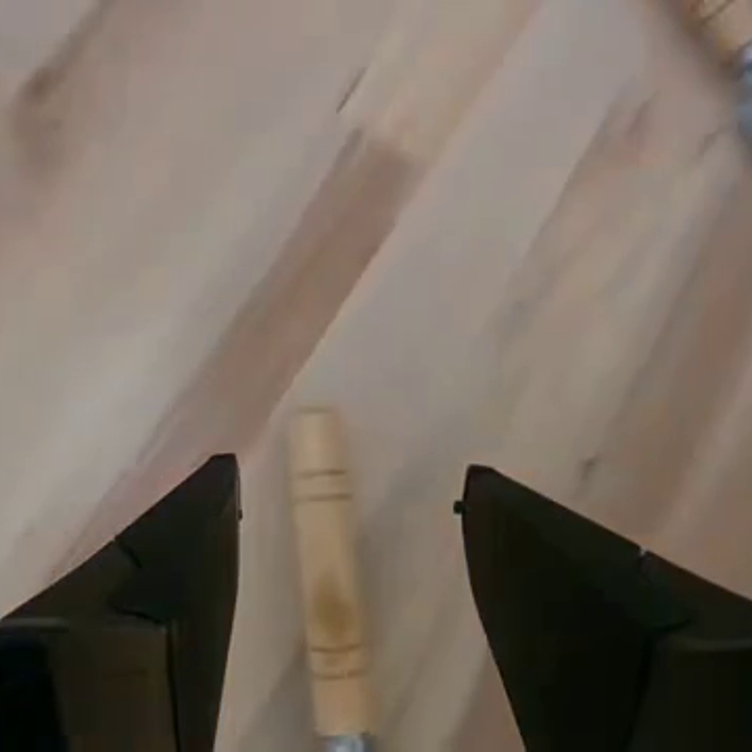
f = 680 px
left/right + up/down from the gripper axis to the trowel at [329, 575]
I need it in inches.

left by 0.2 in, down by 2.5 in

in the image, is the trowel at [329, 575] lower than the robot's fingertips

yes

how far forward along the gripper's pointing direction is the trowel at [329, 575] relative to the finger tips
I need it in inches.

2.7 in

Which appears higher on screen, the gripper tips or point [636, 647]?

the gripper tips

